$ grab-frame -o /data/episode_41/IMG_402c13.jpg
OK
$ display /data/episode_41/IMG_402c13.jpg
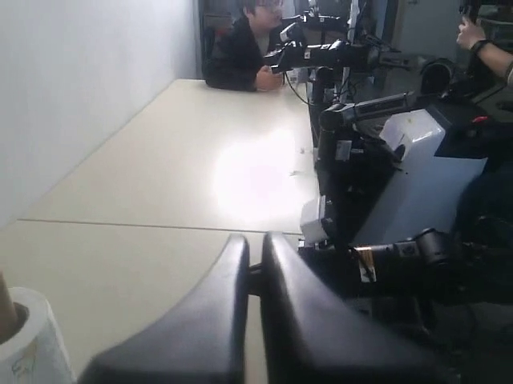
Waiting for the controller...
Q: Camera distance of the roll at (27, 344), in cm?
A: 29
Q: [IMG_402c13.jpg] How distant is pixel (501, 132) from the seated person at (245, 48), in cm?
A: 121
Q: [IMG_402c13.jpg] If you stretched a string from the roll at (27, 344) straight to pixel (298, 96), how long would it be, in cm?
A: 159
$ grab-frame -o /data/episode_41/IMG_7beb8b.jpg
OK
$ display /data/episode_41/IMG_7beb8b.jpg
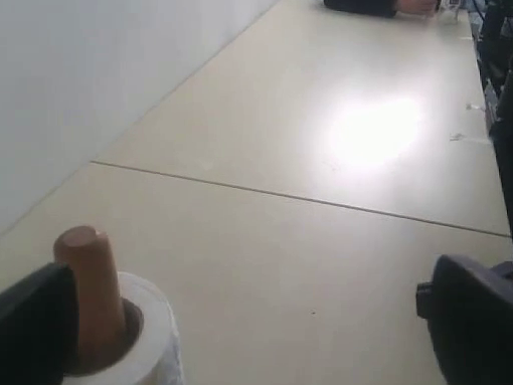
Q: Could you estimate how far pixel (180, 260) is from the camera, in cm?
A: 67
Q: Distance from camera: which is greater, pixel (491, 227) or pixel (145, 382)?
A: pixel (491, 227)
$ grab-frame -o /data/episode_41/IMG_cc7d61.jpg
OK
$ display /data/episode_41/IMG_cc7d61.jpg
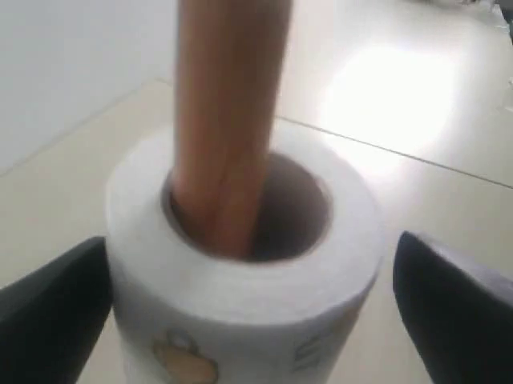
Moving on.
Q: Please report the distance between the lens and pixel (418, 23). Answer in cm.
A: 124
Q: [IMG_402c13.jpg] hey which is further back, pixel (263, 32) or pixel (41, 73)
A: pixel (263, 32)
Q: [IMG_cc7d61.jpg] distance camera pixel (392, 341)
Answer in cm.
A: 37
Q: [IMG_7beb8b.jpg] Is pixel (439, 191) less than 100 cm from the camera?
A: Yes.
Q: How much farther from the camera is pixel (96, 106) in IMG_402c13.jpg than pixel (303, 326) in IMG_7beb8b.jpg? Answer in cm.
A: 65
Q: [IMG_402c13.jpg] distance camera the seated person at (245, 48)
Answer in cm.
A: 196
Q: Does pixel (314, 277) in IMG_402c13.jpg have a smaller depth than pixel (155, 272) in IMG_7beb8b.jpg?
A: Yes.
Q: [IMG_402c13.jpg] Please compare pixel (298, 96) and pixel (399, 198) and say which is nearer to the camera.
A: pixel (399, 198)
